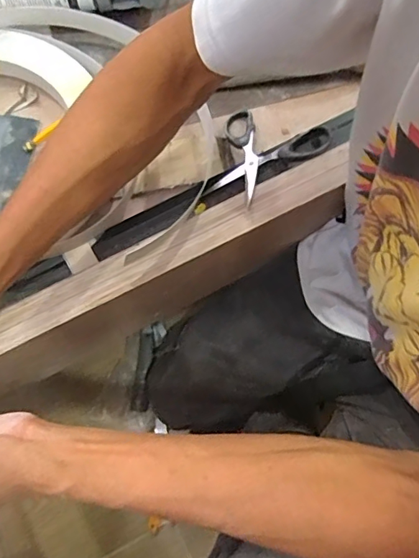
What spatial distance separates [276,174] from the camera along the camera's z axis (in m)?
0.460

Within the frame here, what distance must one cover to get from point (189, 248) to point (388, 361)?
191 millimetres

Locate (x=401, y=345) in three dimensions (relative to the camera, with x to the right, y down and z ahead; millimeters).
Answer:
(148, 51, 386)

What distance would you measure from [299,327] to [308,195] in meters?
0.177

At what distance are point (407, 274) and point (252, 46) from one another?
188 millimetres

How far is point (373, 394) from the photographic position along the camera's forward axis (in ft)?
1.565

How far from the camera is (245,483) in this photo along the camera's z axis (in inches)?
12.39

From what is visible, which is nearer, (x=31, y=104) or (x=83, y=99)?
(x=83, y=99)

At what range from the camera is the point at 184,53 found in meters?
0.343

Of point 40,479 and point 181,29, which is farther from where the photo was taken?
point 181,29

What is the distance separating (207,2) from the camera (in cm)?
31.2

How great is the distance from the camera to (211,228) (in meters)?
0.434

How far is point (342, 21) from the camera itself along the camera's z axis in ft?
0.904

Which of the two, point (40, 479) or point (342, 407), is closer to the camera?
point (40, 479)

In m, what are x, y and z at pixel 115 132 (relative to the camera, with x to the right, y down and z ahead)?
(-0.068, -0.106, 0.348)

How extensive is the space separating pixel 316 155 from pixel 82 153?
8.70 inches

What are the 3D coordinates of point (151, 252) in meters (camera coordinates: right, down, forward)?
(-0.051, -0.023, 0.427)

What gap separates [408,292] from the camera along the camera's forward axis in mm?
343

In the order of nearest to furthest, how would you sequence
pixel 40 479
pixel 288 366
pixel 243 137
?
1. pixel 40 479
2. pixel 243 137
3. pixel 288 366

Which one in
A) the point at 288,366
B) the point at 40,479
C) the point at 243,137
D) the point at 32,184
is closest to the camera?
the point at 40,479

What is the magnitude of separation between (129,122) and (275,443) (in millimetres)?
249

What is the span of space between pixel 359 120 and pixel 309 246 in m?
0.228

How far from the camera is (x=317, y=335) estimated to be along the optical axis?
55.0cm
